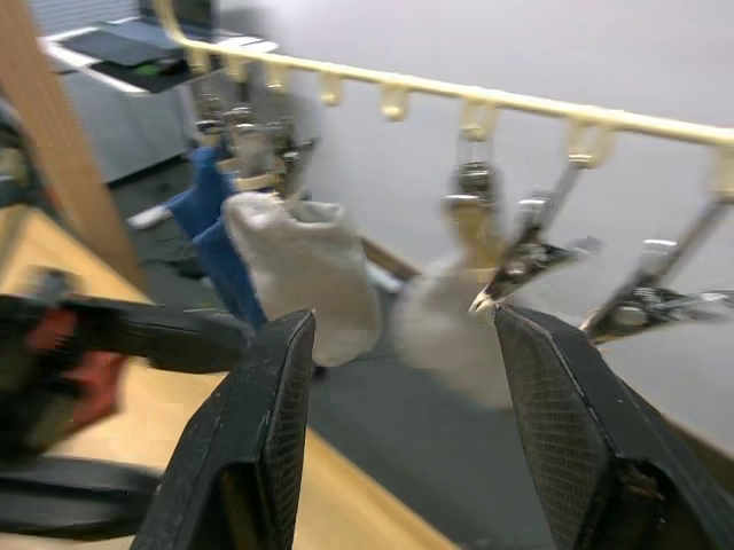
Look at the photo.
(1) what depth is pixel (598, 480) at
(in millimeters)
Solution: 61 millimeters
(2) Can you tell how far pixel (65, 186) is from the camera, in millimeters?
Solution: 494 millimeters
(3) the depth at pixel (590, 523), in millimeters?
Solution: 64 millimeters
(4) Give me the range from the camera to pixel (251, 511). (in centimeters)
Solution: 6.3 centimeters
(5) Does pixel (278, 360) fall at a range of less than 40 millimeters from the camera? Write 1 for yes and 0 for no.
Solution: 0
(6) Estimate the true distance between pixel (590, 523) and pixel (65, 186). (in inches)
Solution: 22.9 inches
